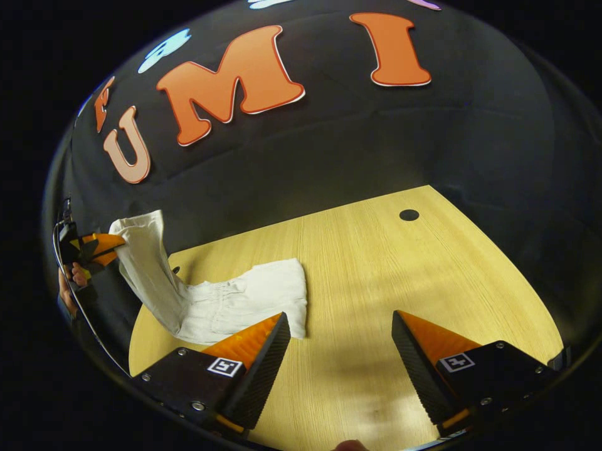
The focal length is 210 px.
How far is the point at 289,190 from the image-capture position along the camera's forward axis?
56.7cm

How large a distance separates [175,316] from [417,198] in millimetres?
806

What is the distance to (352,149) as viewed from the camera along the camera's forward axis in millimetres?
465

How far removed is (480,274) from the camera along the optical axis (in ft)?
0.819

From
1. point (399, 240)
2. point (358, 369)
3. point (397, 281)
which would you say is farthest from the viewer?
point (399, 240)

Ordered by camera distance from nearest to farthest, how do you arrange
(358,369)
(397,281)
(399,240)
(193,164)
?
(358,369) < (397,281) < (399,240) < (193,164)

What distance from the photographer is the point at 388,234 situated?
445 millimetres

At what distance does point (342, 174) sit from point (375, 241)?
22.8cm

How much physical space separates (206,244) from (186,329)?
1.401ft

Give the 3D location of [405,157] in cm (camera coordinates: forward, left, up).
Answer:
(47.0, -28.0, 21.9)

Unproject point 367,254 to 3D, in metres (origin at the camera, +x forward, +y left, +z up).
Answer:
(0.422, -0.145, -0.074)

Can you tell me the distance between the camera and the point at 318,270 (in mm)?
442

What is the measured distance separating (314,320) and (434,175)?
22.36 inches

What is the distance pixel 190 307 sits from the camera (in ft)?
1.593

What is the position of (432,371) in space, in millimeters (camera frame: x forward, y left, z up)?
(52, -55, -76)

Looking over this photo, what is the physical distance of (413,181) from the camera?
20.85 inches

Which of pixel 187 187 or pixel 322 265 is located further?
pixel 187 187

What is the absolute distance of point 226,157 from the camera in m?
0.482

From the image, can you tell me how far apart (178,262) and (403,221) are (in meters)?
0.893

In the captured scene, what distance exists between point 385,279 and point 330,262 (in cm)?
13.6

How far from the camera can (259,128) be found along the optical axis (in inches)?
16.78

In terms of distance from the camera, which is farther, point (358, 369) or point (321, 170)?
point (321, 170)
